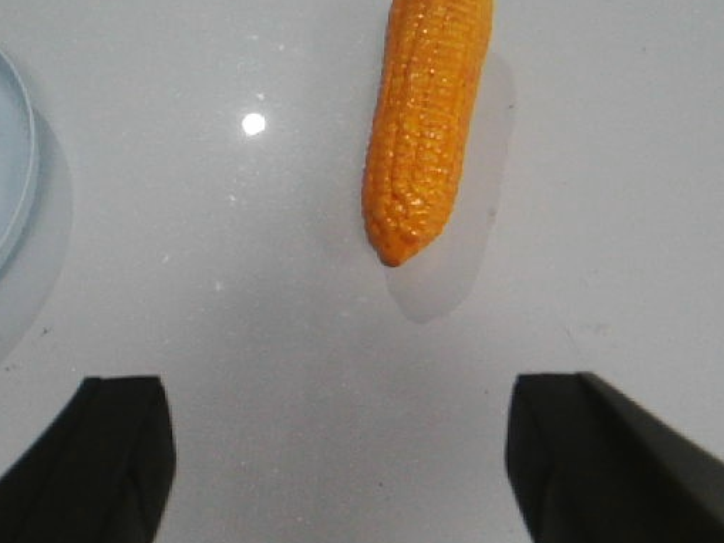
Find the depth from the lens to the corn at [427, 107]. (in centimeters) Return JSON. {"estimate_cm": 27.5}
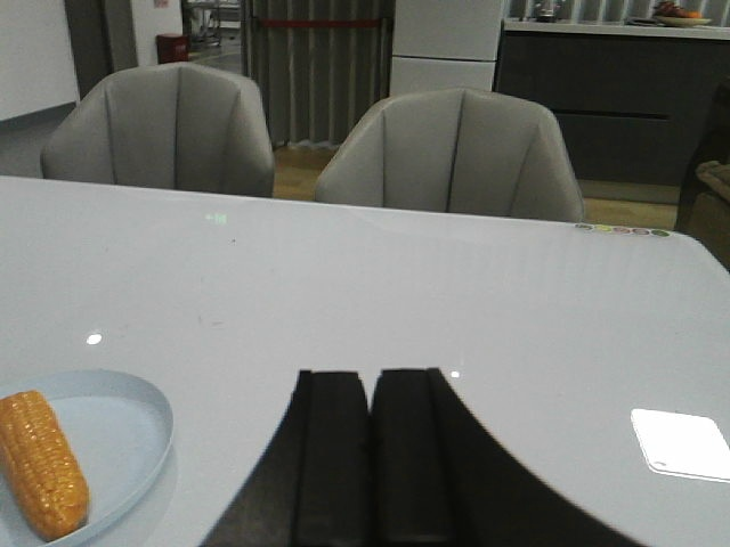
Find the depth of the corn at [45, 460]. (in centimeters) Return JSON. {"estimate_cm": 36.7}
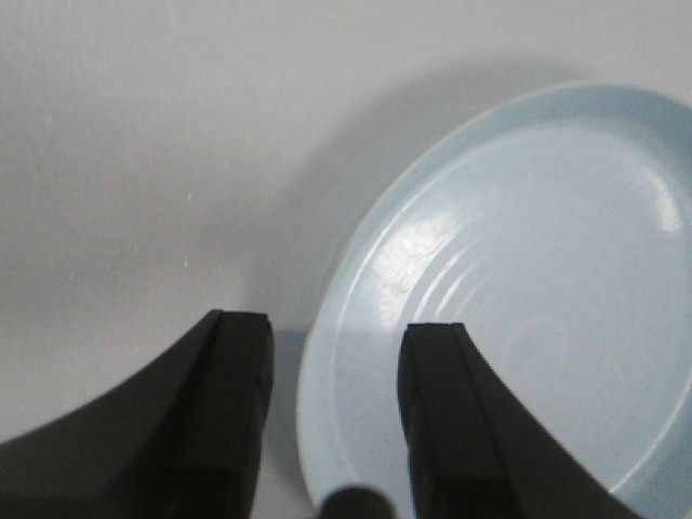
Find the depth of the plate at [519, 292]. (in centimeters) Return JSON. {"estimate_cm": 17.9}
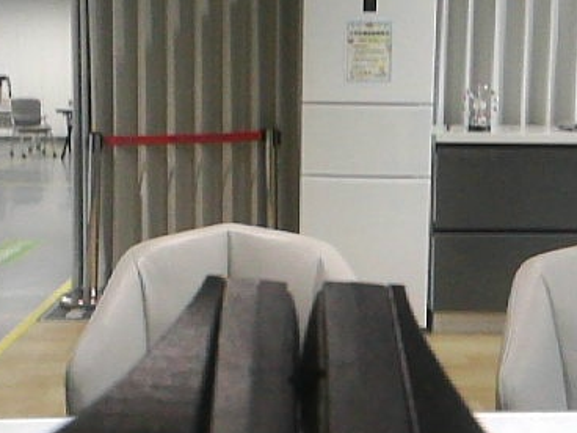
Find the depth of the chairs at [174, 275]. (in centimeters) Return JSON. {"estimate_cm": 121.9}
